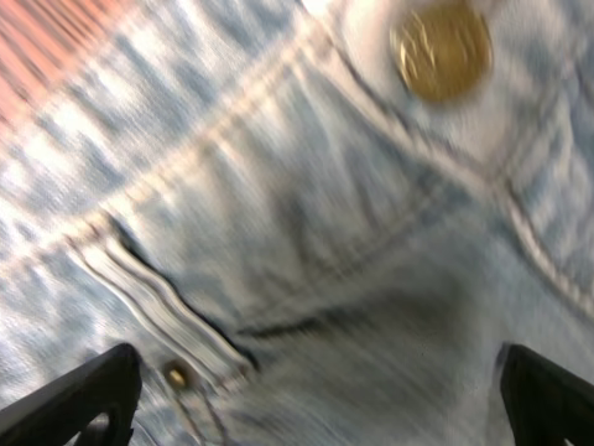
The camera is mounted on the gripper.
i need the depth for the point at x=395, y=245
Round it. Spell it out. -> Ten centimetres.
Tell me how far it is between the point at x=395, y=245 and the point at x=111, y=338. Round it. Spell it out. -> Eight centimetres.
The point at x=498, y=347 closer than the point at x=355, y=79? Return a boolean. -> False
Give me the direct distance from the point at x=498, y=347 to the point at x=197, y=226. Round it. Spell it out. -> Nine centimetres.
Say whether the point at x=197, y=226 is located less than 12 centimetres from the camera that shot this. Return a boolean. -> True
